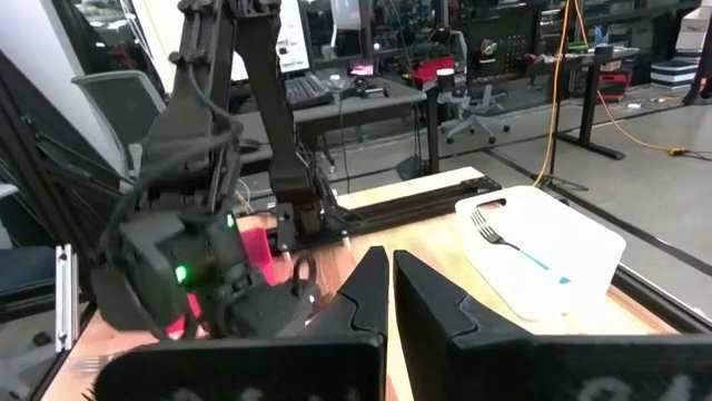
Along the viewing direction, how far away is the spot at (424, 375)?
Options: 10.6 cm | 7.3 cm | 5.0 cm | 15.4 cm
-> 7.3 cm
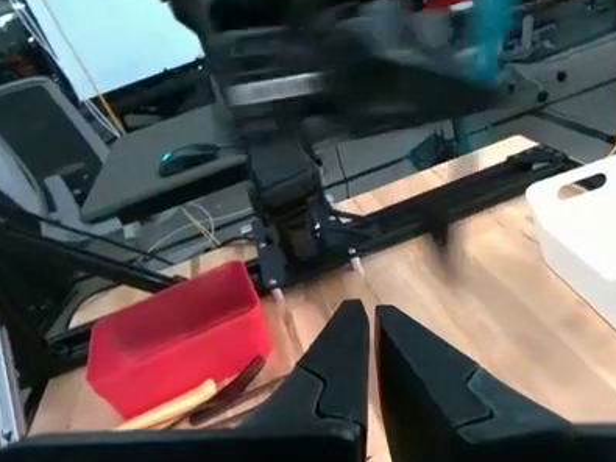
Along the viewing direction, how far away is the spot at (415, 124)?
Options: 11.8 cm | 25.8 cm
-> 25.8 cm
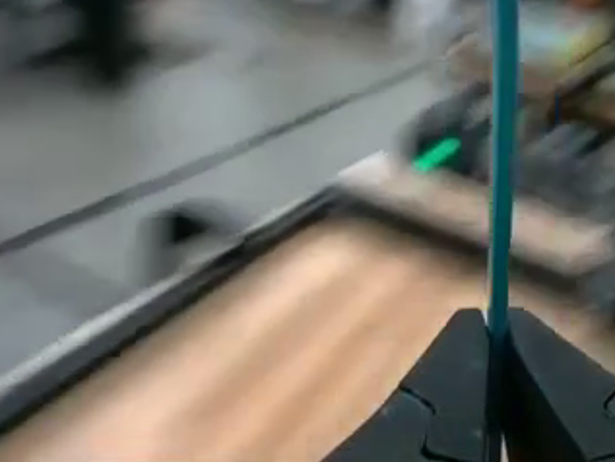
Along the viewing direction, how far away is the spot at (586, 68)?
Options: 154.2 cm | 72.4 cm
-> 154.2 cm
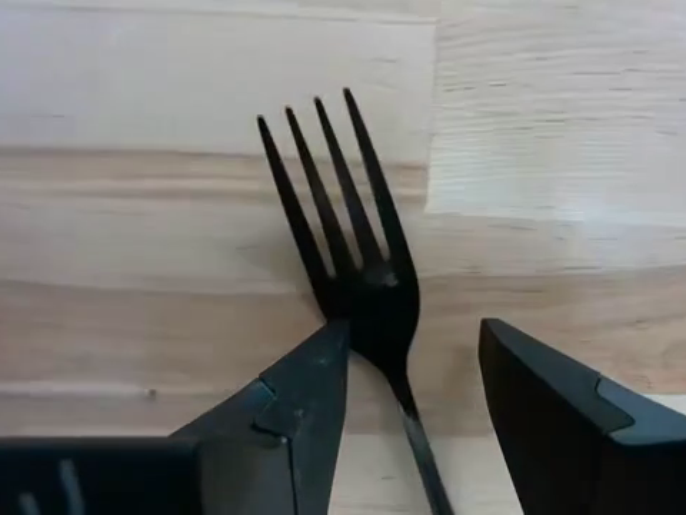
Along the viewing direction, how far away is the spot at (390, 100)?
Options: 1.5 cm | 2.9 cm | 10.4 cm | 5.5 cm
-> 10.4 cm
